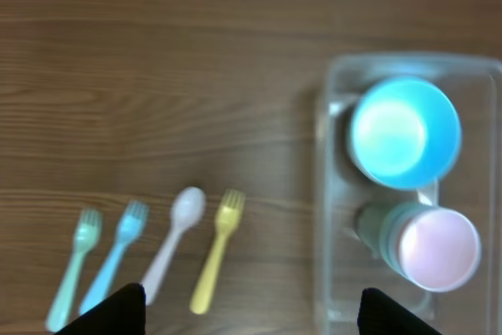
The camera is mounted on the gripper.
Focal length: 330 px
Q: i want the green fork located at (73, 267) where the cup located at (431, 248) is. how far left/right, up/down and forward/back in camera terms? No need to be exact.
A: 383 mm right, 45 mm up, 106 mm back
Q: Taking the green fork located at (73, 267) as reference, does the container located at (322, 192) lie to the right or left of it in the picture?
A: right
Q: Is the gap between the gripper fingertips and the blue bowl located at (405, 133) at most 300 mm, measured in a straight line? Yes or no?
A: no
